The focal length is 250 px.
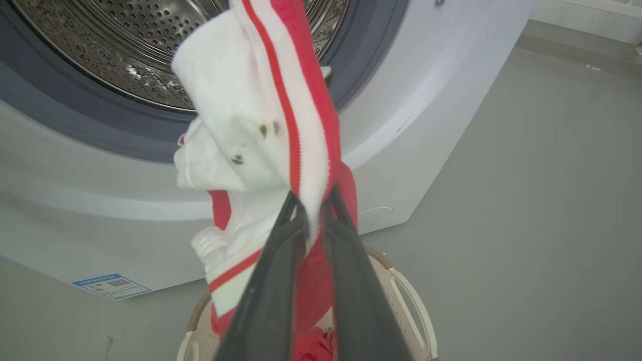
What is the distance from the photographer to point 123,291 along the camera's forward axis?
426 mm

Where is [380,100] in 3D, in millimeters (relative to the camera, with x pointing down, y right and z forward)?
(-86, 71, 286)

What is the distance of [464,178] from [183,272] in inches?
28.03

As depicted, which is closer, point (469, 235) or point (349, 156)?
point (349, 156)

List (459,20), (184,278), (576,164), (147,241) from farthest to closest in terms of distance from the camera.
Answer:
(576,164) > (184,278) > (147,241) > (459,20)

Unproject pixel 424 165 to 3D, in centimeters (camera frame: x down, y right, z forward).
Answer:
(-1.3, 16.4, 38.4)

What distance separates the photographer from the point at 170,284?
1.498 ft

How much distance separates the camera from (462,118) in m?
0.32

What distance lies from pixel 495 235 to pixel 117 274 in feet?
2.48

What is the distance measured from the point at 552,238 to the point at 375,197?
1.603ft

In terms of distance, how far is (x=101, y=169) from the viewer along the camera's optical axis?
24.8cm

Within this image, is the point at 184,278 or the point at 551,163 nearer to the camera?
the point at 184,278

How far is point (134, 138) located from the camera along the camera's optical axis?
0.23 metres

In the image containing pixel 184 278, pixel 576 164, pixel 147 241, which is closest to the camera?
pixel 147 241

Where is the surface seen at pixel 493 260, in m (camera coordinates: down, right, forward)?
(0.189, 0.384, 0.532)

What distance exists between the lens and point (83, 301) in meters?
0.47

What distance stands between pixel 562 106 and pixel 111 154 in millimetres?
1348

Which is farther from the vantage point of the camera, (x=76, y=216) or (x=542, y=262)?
(x=542, y=262)

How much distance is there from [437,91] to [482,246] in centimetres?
45.0

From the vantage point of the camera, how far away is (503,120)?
0.85m

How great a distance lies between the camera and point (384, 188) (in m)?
0.40

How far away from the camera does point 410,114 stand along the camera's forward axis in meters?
0.30

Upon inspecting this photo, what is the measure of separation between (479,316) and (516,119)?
73.1cm
